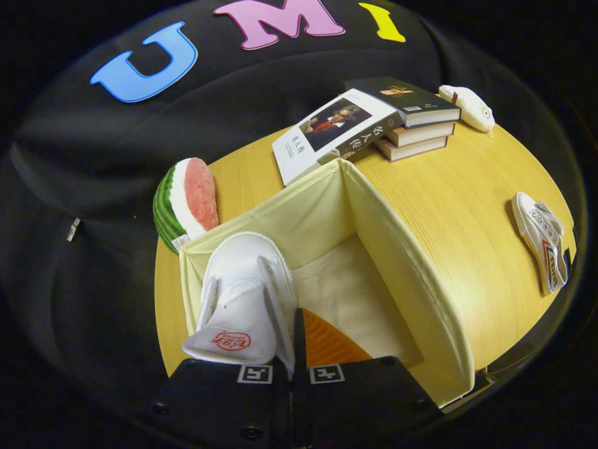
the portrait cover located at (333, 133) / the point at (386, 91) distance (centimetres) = 20.3
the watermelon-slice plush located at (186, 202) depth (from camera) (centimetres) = 34.6
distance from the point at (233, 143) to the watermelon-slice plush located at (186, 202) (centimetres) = 34.7
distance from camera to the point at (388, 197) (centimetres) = 33.8
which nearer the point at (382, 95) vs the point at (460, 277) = point at (460, 277)
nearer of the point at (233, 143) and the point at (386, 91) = point at (386, 91)
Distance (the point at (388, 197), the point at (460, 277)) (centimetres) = 20.2
